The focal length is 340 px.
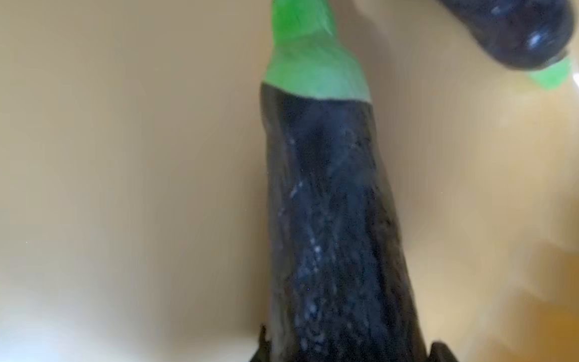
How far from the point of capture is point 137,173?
0.097m

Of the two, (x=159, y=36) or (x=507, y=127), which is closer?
(x=159, y=36)

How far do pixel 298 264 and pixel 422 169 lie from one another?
2.46 inches

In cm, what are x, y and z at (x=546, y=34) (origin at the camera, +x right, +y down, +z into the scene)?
(8.3, -4.5, 9.4)

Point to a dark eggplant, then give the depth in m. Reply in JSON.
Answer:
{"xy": [335, 226], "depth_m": 0.074}

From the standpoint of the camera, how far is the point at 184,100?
9.7cm

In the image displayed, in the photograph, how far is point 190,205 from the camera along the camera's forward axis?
10.1 centimetres

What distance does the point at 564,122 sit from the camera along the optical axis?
0.125 metres

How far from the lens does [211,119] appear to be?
9.9cm

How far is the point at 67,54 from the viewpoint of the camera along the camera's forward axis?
0.091 metres

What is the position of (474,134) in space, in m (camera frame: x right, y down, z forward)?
(0.069, -0.016, 0.115)

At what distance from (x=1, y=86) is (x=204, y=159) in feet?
0.145

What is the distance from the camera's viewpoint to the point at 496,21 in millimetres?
95

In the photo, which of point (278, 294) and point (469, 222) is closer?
point (278, 294)

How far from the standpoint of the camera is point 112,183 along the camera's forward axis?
3.80 inches

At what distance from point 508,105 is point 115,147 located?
0.131 metres

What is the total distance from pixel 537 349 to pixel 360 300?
9.7cm

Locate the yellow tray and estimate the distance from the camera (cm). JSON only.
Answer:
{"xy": [37, 148], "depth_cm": 9.3}
